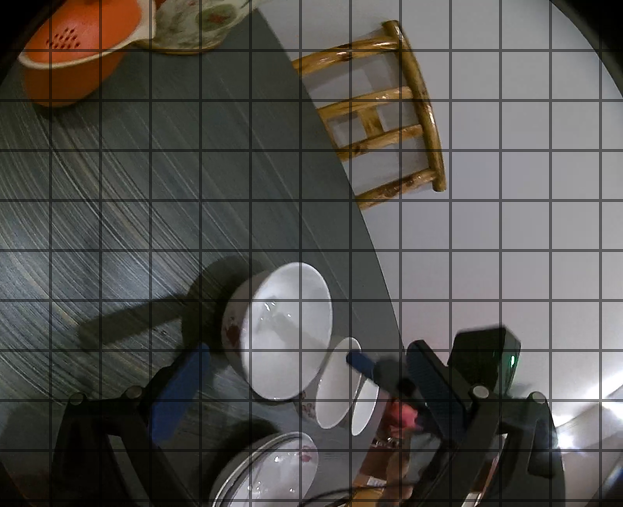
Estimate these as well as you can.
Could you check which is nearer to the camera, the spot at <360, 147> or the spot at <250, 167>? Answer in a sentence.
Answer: Of the spot at <360, 147> and the spot at <250, 167>, the lower depth value goes to the spot at <250, 167>.
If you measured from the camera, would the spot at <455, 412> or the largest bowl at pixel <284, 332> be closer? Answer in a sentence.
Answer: The nearer to the camera, of the spot at <455, 412> and the largest bowl at pixel <284, 332>, is the spot at <455, 412>.
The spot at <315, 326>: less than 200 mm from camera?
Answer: No
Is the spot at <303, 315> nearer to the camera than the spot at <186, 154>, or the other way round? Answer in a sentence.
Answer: Looking at the spot at <186, 154> and the spot at <303, 315>, what sits nearer the lens is the spot at <186, 154>.
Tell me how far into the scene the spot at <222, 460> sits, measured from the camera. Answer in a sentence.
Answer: As far as I can tell, the spot at <222, 460> is 189 mm from the camera.
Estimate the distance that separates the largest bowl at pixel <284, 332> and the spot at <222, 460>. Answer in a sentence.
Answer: The actual distance between the largest bowl at pixel <284, 332> and the spot at <222, 460> is close to 169 mm.
